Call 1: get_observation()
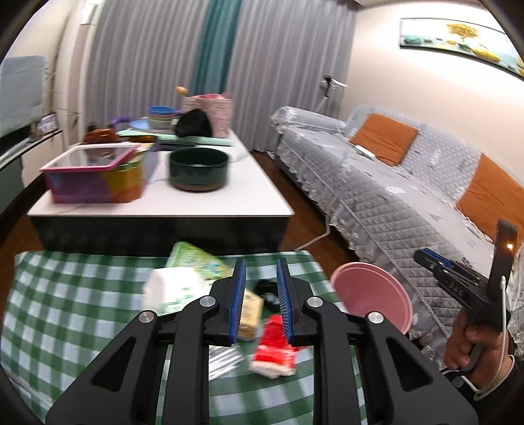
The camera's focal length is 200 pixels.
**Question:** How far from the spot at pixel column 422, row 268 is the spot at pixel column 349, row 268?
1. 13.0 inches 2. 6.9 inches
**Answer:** 1

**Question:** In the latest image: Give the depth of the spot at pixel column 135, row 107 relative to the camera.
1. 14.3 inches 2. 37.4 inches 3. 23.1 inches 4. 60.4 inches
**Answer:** 4

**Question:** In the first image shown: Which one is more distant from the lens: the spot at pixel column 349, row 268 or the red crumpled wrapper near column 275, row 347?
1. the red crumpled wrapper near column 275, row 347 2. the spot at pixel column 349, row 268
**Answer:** 2

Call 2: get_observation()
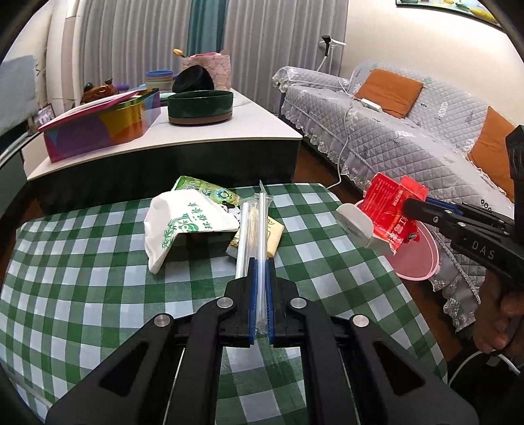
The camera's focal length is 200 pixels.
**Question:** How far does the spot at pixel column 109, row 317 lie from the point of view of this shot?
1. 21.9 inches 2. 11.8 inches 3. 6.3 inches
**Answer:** 3

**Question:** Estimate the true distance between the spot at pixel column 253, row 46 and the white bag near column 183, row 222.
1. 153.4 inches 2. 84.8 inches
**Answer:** 2

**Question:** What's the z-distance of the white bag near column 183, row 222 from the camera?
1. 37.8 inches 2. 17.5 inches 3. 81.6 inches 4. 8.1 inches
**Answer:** 4

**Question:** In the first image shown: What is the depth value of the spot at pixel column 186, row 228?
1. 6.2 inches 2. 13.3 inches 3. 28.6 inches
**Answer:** 2

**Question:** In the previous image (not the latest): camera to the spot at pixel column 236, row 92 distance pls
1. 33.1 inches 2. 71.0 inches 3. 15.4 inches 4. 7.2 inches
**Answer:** 2

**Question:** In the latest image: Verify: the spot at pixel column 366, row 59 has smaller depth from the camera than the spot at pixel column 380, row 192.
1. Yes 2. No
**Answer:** 2

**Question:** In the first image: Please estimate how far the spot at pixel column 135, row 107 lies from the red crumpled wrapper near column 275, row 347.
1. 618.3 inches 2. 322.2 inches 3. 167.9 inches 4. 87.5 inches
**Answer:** 4

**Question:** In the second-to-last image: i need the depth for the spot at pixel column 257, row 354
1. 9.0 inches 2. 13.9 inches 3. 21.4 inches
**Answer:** 1

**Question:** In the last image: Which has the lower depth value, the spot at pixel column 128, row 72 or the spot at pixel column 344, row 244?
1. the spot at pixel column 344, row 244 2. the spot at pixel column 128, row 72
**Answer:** 1

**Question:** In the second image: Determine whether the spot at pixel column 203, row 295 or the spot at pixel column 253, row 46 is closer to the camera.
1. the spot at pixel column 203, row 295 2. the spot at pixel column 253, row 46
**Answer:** 1

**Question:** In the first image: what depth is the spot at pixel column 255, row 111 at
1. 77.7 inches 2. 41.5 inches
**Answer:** 1

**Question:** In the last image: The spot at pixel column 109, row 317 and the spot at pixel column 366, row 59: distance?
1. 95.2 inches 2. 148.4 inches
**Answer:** 1

